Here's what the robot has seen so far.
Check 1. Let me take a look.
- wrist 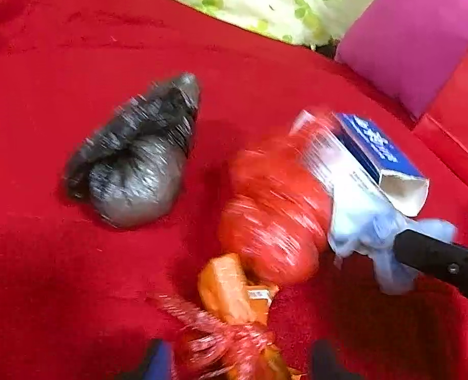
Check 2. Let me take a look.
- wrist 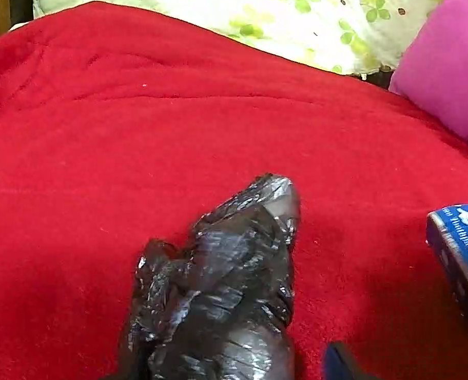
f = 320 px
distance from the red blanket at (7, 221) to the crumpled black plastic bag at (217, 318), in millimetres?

164 mm

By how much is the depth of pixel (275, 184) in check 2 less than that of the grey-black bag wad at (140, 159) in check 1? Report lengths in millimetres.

34 mm

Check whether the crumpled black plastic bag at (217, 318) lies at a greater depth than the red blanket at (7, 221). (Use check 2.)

Nope

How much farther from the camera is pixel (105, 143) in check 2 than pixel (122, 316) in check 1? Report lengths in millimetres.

112 mm

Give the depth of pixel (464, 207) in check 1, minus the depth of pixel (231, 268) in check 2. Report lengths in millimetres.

249 mm

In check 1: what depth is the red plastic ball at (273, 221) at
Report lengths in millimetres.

162 mm

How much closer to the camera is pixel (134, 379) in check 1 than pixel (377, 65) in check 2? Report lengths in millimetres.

606 mm

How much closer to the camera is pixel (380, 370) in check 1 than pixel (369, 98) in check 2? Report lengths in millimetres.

306 mm

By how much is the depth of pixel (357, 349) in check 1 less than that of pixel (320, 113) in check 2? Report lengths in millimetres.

187 mm

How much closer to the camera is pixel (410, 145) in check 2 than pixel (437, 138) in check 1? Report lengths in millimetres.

63 mm

